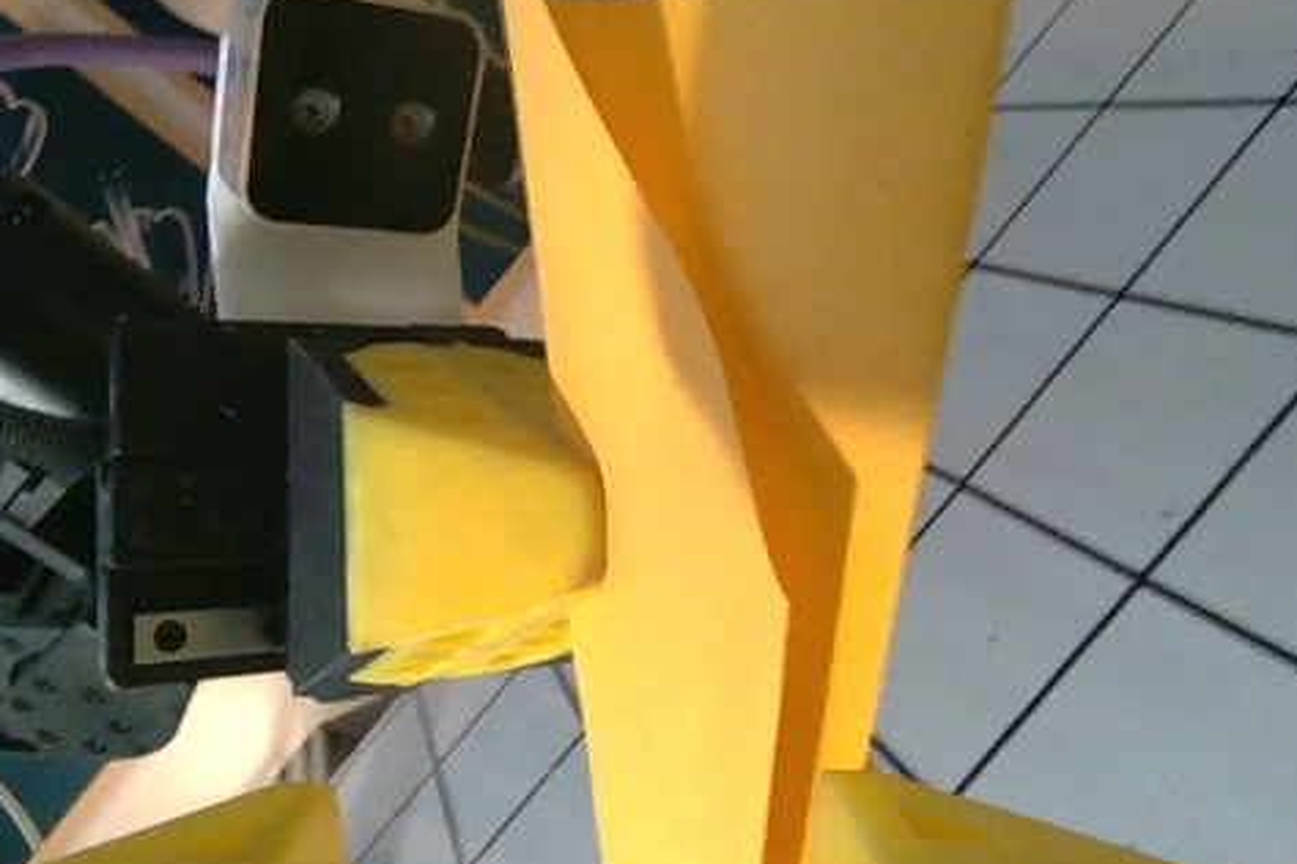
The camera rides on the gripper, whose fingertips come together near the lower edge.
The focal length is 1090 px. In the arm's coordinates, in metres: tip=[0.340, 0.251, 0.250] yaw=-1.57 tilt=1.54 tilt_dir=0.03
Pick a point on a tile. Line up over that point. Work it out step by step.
Tile: pixel (1185, 750)
Going straight down, the gripper lands: below the picture
Offset right in the picture ≈ 0.017 m
Offset up in the picture ≈ 0.161 m
Picture right, in the arm's axes = (cos(yaw), sin(yaw)) = (cos(-1.57), sin(-1.57)) = (0.001, -1.000)
Picture up, in the arm's axes = (-sin(yaw), cos(yaw)) = (1.000, 0.001)
Move = offset right · picture right + offset up · picture up = 0.017 · (0.001, -1.000) + 0.161 · (1.000, 0.001) = (0.161, -0.017) m
Goal = tip + move = (0.340, 0.251) + (0.161, -0.017) = (0.501, 0.234) m
Distance to move = √(0.161² + (-0.017)²) = 0.162 m
Lined up already (within 0.02 m)? 0.162 ≥ 0.02, so no
